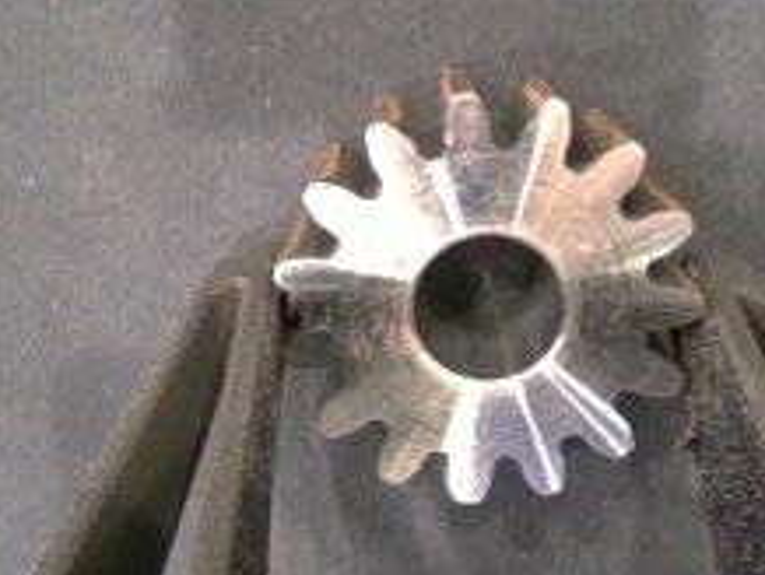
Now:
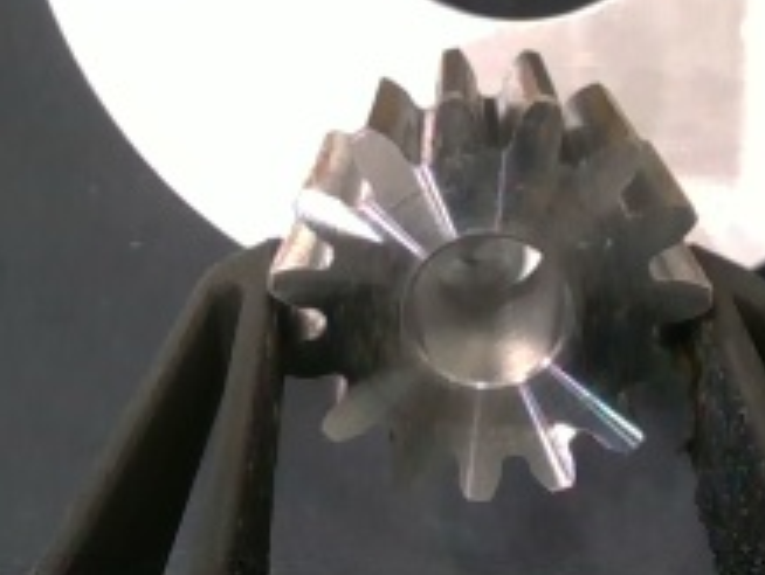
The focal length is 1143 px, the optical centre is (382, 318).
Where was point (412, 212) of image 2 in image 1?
moved
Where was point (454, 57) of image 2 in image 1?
moved
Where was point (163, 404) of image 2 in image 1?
on the gripper
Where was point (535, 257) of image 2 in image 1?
moved
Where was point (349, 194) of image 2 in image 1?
moved
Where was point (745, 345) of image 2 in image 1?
on the gripper
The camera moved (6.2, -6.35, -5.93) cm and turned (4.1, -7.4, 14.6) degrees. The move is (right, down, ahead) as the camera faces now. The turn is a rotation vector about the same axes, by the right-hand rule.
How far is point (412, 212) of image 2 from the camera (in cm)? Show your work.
Same point in image 1: it moved, so can't triangulate
Depth by eye ≈ 11.0 cm
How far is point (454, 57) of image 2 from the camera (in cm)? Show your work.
Same point in image 1: it moved, so can't triangulate
Depth by eye ≈ 12.2 cm
